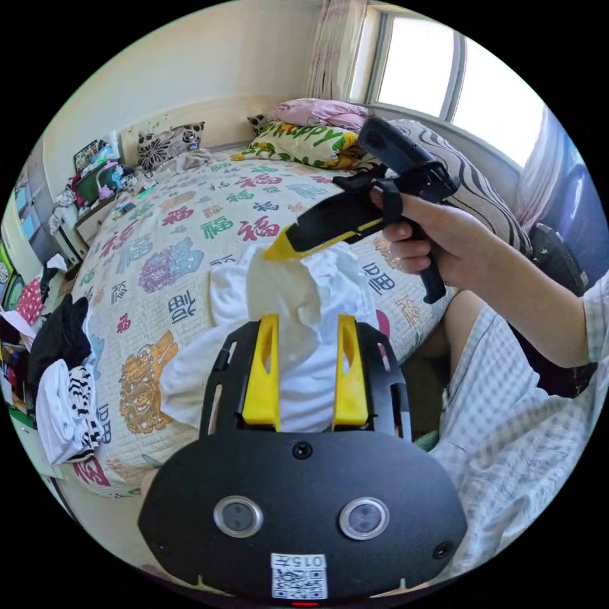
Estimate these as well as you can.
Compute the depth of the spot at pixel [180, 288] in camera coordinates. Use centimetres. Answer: 33.1 centimetres or so.
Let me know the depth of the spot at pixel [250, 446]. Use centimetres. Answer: Maybe 4.6 centimetres.
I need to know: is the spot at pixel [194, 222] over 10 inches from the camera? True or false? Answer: True
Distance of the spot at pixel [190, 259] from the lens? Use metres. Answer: It's about 0.378 metres away.
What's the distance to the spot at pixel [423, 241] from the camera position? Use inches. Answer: It's about 5.4 inches away.
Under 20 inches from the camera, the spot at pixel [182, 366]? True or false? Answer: True
